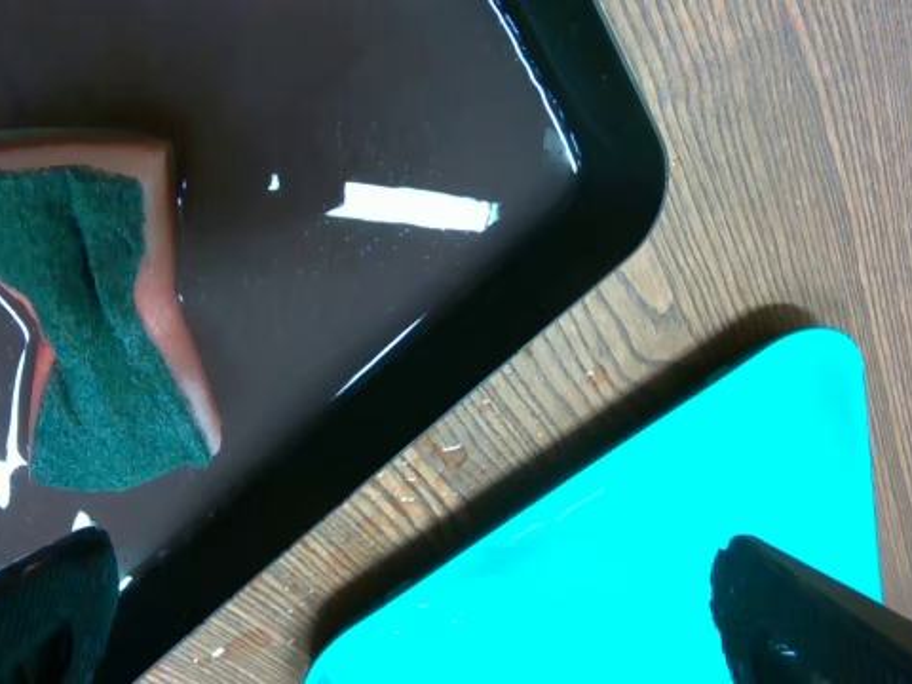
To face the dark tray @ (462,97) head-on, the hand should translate 1.4 centimeters to the right and 5.7 centimeters up.
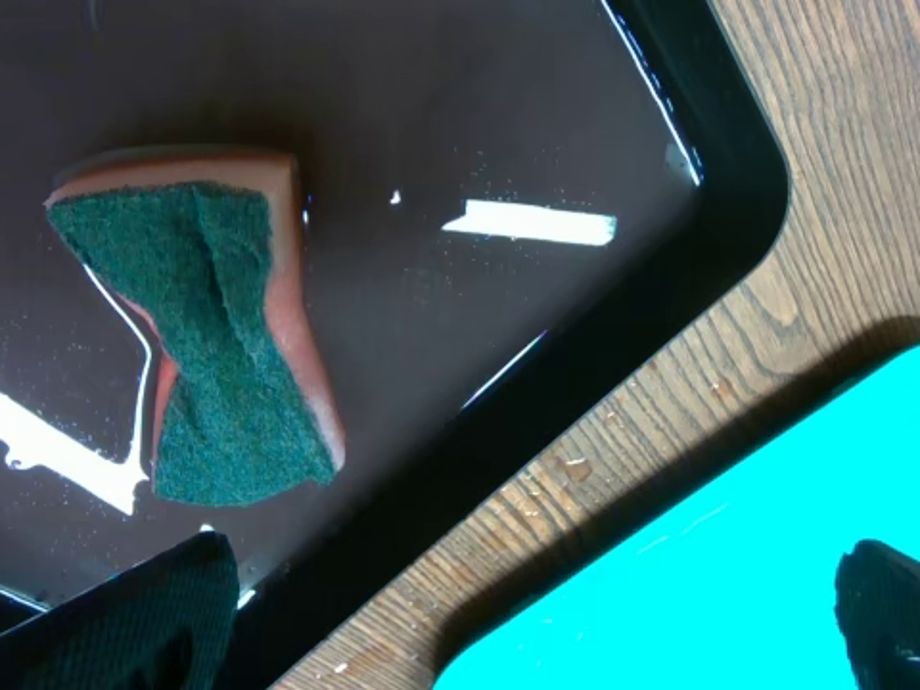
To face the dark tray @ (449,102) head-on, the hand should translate 2.5 centimeters to the left and 5.7 centimeters up.
